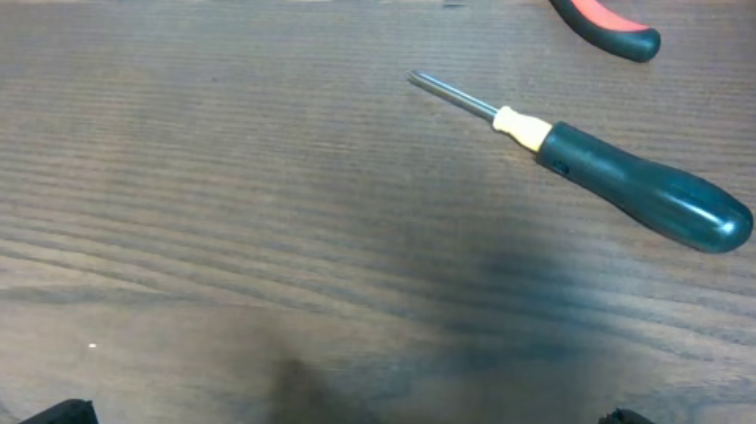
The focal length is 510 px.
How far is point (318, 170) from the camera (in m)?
0.226
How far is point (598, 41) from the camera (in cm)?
23.4
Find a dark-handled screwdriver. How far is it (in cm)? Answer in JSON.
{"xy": [664, 197], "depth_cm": 18.1}
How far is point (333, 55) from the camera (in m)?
0.258
